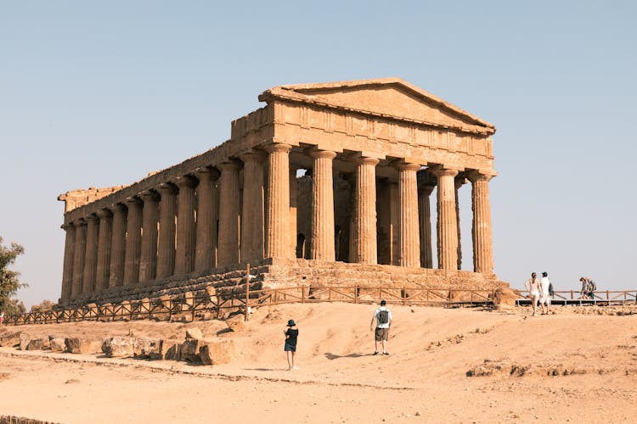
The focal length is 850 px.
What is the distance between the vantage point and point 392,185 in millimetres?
52344

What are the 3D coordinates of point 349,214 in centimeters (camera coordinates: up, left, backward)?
(-19, -198, -5447)

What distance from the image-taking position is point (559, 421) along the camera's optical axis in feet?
49.2

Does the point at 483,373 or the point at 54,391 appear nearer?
the point at 483,373

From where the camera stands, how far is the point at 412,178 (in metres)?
46.5

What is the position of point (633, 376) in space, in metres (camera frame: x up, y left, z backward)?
(-3.33, -6.38, -17.28)

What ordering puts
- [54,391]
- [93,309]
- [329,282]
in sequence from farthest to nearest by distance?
[93,309], [329,282], [54,391]

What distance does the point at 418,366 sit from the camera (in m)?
21.9

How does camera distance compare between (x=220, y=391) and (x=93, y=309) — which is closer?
(x=220, y=391)

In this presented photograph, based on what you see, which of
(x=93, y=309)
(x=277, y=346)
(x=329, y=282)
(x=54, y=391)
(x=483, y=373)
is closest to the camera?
(x=483, y=373)

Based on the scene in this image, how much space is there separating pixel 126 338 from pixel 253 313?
16.0ft

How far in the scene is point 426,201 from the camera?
53.8 metres

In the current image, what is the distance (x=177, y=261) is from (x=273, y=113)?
13.1m

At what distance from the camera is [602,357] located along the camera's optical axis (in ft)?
62.4

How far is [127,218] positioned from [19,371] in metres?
30.9

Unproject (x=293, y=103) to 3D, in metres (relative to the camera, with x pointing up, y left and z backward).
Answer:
(5.43, 1.26, -42.75)

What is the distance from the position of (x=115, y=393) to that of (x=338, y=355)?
6.79 meters

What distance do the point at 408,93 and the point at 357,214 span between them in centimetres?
773

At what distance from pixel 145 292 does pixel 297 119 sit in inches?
630

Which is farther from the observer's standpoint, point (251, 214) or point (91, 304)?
point (91, 304)

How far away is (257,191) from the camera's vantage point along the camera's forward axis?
1716 inches

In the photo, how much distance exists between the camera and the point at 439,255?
154ft

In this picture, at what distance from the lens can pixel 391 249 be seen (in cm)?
5059
